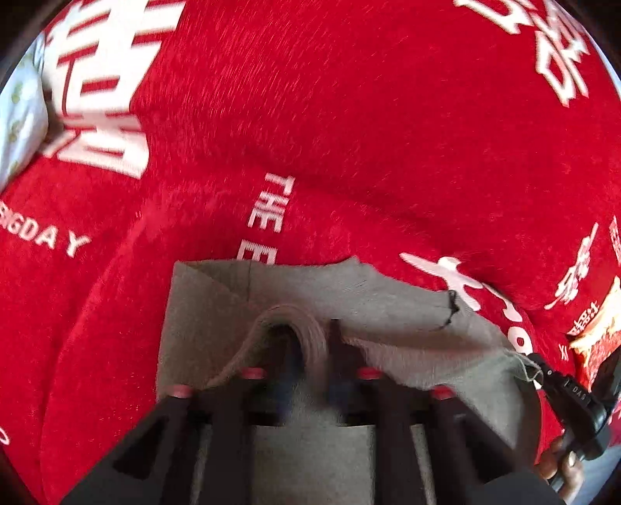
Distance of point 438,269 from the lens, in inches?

11.9 inches

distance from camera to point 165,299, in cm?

16.0 centimetres

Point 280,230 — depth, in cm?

23.7 centimetres

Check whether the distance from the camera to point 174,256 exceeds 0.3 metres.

no

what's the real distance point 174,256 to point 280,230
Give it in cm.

10.7 centimetres

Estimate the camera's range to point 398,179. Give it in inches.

7.8 inches

